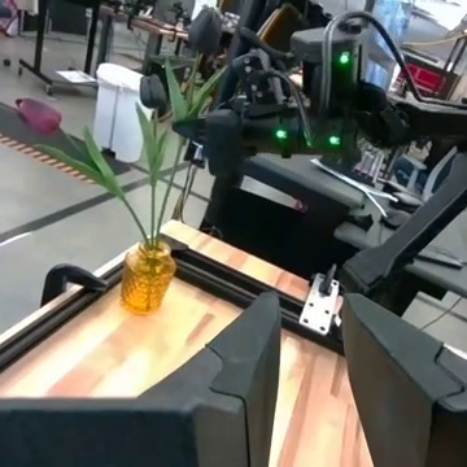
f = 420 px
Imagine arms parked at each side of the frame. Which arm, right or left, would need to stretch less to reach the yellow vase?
left
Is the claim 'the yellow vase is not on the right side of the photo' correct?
yes
